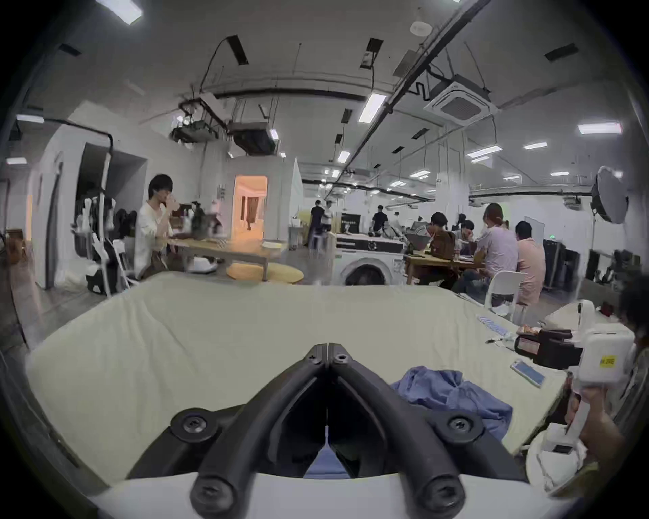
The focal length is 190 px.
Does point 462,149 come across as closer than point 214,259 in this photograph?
No

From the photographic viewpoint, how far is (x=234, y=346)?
47.5 centimetres

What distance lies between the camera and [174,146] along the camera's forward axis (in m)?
3.518

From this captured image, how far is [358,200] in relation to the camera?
306.65 inches

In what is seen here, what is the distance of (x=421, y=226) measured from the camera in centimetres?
241.4

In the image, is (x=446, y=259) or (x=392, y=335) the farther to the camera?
(x=446, y=259)

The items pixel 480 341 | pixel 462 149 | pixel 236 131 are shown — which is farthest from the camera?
pixel 462 149

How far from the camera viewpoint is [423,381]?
1.217 feet

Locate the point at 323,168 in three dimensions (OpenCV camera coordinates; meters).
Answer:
(-0.066, -4.046, 7.878)

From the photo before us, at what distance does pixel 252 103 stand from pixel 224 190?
326.5 centimetres

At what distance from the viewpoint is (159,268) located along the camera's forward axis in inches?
44.12

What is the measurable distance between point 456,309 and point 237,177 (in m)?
6.647

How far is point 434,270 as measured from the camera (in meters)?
2.166

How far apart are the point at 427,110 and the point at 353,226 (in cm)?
556.1

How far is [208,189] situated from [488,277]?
6534mm

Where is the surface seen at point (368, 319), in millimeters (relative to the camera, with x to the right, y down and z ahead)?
(175, 240, 741)

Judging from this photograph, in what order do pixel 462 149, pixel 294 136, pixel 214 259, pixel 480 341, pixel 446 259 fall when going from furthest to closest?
pixel 294 136 > pixel 462 149 > pixel 214 259 > pixel 446 259 > pixel 480 341

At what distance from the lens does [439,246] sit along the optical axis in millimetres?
1562

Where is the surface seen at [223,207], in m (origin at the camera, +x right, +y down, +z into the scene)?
(-3.319, -1.722, 5.601)

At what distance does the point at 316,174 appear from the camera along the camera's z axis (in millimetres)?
7889

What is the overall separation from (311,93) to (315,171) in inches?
194.12

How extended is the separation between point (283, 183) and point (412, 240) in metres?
5.167

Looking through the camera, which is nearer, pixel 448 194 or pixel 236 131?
pixel 236 131
